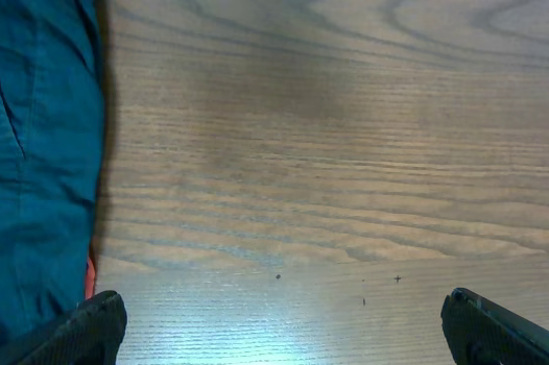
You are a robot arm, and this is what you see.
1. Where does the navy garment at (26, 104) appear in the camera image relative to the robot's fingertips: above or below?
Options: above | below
above
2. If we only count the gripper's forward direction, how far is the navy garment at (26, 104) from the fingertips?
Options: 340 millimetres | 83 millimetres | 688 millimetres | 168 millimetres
168 millimetres
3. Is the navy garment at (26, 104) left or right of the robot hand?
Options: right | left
left
